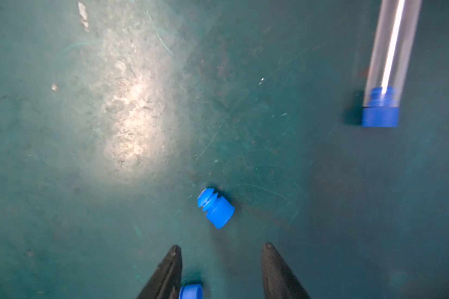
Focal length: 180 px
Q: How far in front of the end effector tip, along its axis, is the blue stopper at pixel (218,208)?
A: 2.7cm more.
